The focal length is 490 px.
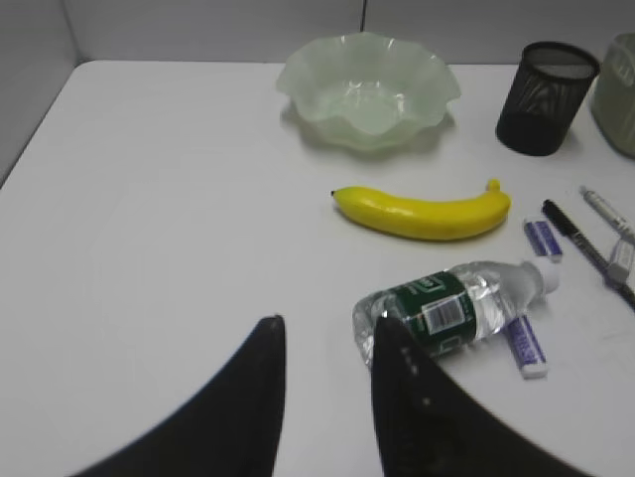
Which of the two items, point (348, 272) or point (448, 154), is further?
point (448, 154)

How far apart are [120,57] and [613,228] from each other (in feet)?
2.129

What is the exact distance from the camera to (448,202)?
48.1cm

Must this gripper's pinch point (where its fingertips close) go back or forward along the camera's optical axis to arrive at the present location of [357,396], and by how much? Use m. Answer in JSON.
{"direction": "forward", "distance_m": 0.250}

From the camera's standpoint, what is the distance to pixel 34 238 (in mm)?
463

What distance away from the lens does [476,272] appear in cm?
38.9

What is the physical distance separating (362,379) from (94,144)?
40.0 cm

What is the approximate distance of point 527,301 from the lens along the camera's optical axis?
0.401 m

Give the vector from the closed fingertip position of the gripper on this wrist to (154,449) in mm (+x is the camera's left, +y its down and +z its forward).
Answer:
(24, -1, -54)

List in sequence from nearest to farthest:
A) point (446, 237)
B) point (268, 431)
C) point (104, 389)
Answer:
point (268, 431)
point (104, 389)
point (446, 237)

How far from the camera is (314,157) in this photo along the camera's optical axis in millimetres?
560

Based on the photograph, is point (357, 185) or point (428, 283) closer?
point (428, 283)

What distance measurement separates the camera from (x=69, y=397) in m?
0.362

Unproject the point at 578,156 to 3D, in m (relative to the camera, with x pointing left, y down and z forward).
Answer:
(-0.308, -0.076, 0.579)

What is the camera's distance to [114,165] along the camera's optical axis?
0.538 metres

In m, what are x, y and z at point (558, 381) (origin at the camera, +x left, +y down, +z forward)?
(-0.189, 0.125, 0.386)

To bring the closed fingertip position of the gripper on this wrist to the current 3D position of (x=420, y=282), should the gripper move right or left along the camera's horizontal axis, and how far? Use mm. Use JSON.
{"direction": "right", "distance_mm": 78}

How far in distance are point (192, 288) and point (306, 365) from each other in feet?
0.403

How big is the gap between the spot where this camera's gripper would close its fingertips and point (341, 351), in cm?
28.5

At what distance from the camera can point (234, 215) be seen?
494 millimetres

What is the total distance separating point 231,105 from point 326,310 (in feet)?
1.067

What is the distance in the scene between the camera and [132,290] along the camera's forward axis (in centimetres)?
42.7

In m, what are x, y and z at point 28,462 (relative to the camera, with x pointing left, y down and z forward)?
(0.194, 0.162, 0.330)

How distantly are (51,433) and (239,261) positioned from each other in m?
0.192

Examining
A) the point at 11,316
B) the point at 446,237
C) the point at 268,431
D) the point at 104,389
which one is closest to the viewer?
the point at 268,431

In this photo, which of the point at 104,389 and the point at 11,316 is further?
the point at 11,316

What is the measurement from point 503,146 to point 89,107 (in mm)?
507
